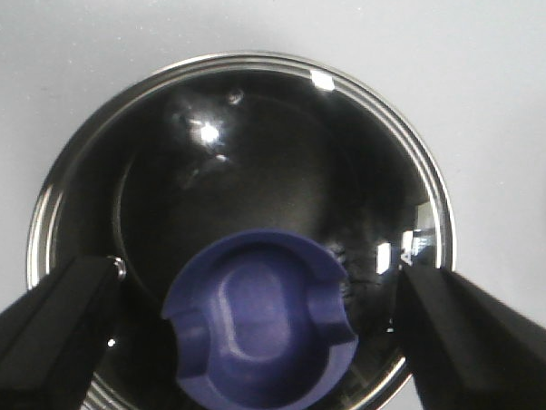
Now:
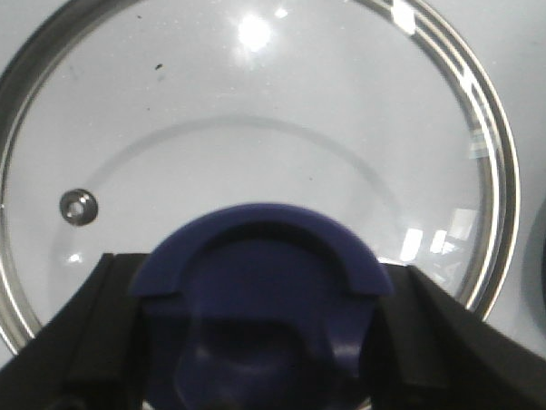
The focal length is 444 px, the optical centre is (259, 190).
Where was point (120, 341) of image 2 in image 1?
on the gripper
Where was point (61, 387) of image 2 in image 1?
on the gripper
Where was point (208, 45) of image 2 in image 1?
out of view
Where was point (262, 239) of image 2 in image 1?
moved
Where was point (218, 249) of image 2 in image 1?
moved
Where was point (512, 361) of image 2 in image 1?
on the gripper
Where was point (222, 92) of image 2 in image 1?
out of view
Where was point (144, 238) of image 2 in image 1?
out of view
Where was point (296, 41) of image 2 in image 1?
out of view
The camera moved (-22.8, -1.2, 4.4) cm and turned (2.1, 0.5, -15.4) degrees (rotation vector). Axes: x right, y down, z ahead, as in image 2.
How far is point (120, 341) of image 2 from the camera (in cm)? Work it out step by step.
In image 1: it moves with the camera, so can't triangulate
Depth ≈ 8.1 cm
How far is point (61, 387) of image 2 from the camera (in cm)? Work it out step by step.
In image 1: it moves with the camera, so can't triangulate
Depth ≈ 7.0 cm
